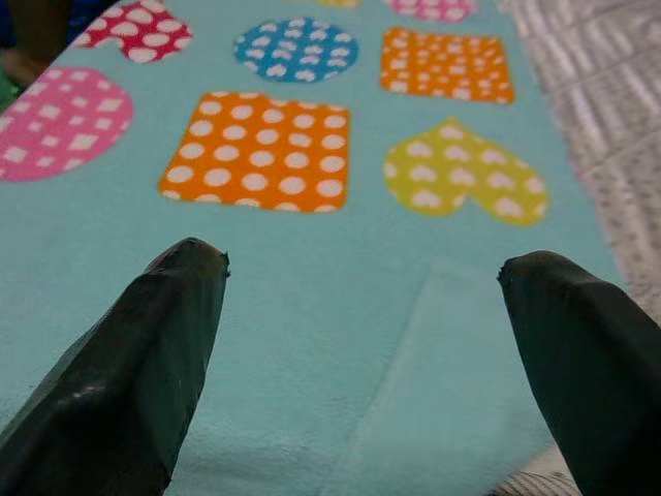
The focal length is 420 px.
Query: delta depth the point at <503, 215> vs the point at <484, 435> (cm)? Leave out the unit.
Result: 10.6
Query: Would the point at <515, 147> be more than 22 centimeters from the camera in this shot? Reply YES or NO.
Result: YES.
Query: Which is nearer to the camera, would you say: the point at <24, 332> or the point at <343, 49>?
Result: point at <24, 332>
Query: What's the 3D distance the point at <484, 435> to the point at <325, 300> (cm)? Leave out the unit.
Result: 10.7
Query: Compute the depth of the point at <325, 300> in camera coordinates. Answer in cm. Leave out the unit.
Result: 24.9
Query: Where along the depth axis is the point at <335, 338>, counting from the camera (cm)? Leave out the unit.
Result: 23.3
